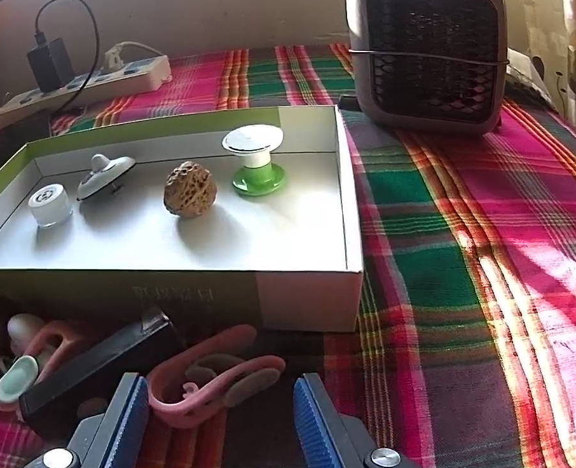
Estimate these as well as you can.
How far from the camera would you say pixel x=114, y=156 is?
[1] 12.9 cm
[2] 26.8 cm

[2]

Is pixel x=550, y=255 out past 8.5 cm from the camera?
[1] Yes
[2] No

[1]

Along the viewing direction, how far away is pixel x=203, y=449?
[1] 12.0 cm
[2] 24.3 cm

[1]

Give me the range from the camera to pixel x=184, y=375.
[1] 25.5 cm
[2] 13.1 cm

[2]

